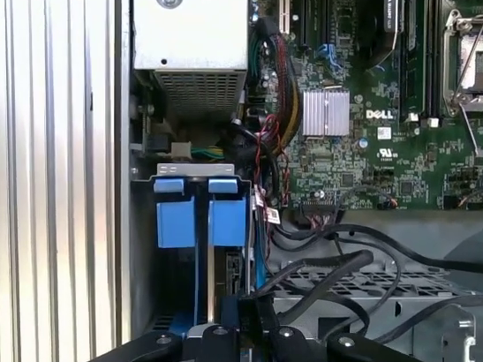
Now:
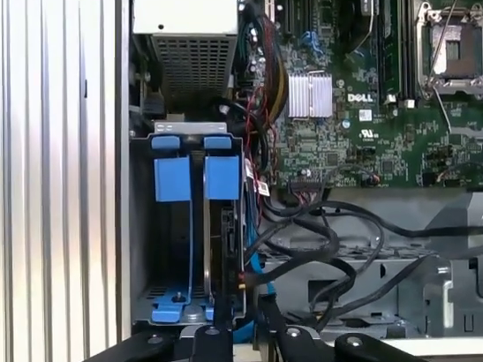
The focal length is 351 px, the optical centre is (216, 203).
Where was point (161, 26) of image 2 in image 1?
[164, 61]
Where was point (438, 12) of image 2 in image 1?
[468, 21]
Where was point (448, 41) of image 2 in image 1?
[478, 53]
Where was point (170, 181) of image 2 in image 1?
[173, 226]
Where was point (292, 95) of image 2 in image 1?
[307, 112]
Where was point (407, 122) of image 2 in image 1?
[429, 140]
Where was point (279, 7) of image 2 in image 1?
[295, 17]
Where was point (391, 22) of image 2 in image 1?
[416, 34]
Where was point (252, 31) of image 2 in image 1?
[265, 44]
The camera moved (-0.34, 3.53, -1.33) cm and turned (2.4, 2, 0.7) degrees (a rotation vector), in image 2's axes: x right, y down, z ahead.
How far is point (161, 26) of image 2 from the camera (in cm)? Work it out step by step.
Match in image 1: (164, 61)
Lens distortion: small
Without the rotation = (164, 61) rotated by (-2.4, -2, -0.7) degrees = (151, 78)
Disparity in y = 78 - 26 = 52 px
Pixels from centre = 78 - 203 = -125 px
Depth = (focal length × move down - pixels from centre × move ahead) / disparity = (351 × 3.53 - (-125) × (-1.33)) / 52 = (1239.03 - 166.25) / 52 = 1072.78 / 52 = 20.6 cm
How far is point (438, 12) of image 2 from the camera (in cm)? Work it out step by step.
Match in image 1: (468, 21)
Lens distortion: small
Without the rotation = (468, 21) rotated by (-2.4, -2, -0.7) degrees = (443, 40)
Disparity in y = 40 - 12 = 28 px
Pixels from centre = 40 - 203 = -163 px
Depth = (focal length × move down - pixels from centre × move ahead) / disparity = (351 × 3.53 - (-163) × (-1.33)) / 28 = (1239.03 - 216.79) / 28 = 1022.24 / 28 = 36.5 cm
